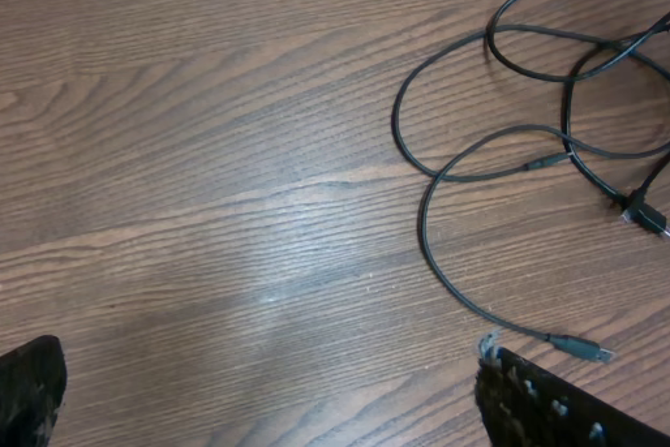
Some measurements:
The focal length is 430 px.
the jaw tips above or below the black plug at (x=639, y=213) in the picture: below
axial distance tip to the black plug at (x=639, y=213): 24.1 centimeters
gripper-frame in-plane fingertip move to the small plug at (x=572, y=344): 22.9 centimeters to the right; 16.2 centimeters down
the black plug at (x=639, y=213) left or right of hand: right
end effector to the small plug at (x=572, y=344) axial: 17.7 centimeters
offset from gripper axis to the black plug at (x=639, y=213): 29.9 centimeters to the right; 8.0 centimeters down
